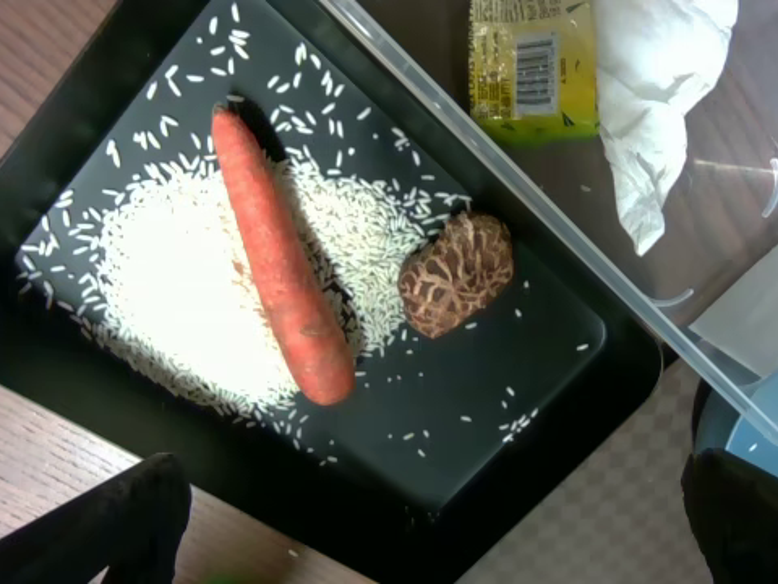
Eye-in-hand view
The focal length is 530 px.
Grasp planning: width of the carrot at pixel (307,330)?
2.3 cm
I'd like the real length of the carrot at pixel (307,330), please.
(1) 27.9 cm
(2) 19.2 cm
(3) 40.5 cm
(4) 13.3 cm
(4) 13.3 cm
What's nearer the camera in this picture, the black tray at pixel (404,513) or the carrot at pixel (307,330)?
(1) the carrot
(2) the black tray
(1) the carrot
